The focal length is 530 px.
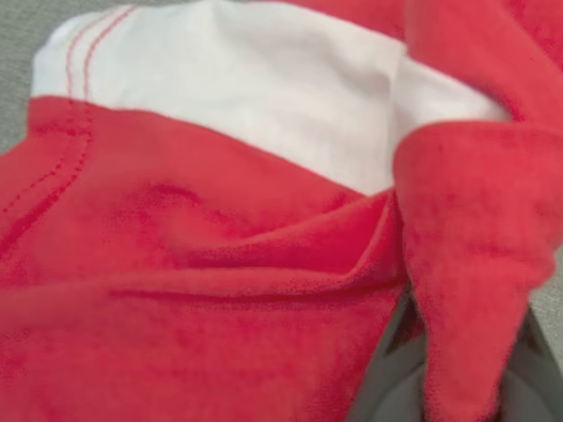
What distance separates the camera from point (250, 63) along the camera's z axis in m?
0.20

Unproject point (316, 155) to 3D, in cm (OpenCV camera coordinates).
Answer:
(1.2, -1.9, 18.1)

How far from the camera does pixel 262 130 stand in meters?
0.19

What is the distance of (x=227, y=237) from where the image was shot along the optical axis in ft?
0.59

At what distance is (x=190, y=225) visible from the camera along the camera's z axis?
0.18m

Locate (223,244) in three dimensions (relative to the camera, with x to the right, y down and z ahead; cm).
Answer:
(-1.7, 1.0, 17.4)

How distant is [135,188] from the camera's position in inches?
7.37

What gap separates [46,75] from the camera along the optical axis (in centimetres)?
21.0

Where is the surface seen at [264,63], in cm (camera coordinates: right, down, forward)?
(-0.5, -5.2, 19.6)

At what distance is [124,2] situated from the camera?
224mm

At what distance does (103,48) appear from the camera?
214 mm

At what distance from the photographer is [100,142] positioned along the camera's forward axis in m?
0.20
